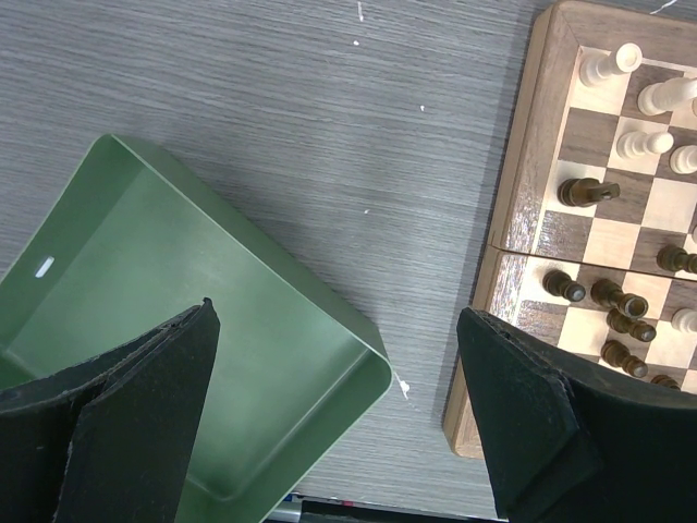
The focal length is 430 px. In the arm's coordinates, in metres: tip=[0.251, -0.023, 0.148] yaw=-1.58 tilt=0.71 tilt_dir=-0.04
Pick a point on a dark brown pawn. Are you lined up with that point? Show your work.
Dark brown pawn: pixel (613, 351)
Going straight down, the gripper lands at: (336, 257)
Gap right in the image ≈ 0.174 m
Gap up in the image ≈ -0.054 m
Image right, in the arm's axes = (cos(yaw), sin(yaw)) = (cos(-1.58), sin(-1.58)) = (-0.009, -1.000)
Image up, in the arm's axes = (-sin(yaw), cos(yaw)) = (1.000, -0.009)
Move = gap right × image right + gap up × image up = 0.174 × (-0.009, -1.000) + (-0.054) × (1.000, -0.009) = (-0.056, -0.174) m
Goal = tip + move = (0.251, -0.023) + (-0.056, -0.174) = (0.195, -0.197) m
Length of the move = √((-0.056)² + (-0.174)²) = 0.183 m
Lined up (within 0.02 m)? 0.183 ≥ 0.02, so no
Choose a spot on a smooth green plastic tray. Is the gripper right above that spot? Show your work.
Smooth green plastic tray: pixel (142, 242)
Going straight down, the gripper lands at: (336, 257)
Gap right in the image ≈ -0.126 m
Gap up in the image ≈ 0.011 m
Image right, in the arm's axes = (cos(yaw), sin(yaw)) = (cos(-1.58), sin(-1.58)) = (-0.009, -1.000)
Image up, in the arm's axes = (-sin(yaw), cos(yaw)) = (1.000, -0.009)
Move = gap right × image right + gap up × image up = -0.126 × (-0.009, -1.000) + 0.011 × (1.000, -0.009) = (0.012, 0.126) m
Goal = tip + move = (0.251, -0.023) + (0.012, 0.126) = (0.263, 0.103) m
Length of the move = √(0.012² + 0.126²) = 0.127 m
Lined up (within 0.02 m)? 0.127 ≥ 0.02, so no
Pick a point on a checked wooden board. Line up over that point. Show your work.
Checked wooden board: pixel (570, 124)
Going straight down, the gripper lands at: (336, 257)
Gap right in the image ≈ 0.134 m
Gap up in the image ≈ 0.082 m
Image right, in the arm's axes = (cos(yaw), sin(yaw)) = (cos(-1.58), sin(-1.58)) = (-0.009, -1.000)
Image up, in the arm's axes = (-sin(yaw), cos(yaw)) = (1.000, -0.009)
Move = gap right × image right + gap up × image up = 0.134 × (-0.009, -1.000) + 0.082 × (1.000, -0.009) = (0.081, -0.135) m
Goal = tip + move = (0.251, -0.023) + (0.081, -0.135) = (0.332, -0.158) m
Length of the move = √(0.081² + (-0.135)²) = 0.157 m
Lined up before moving (within 0.02 m)? 0.157 ≥ 0.02, so no
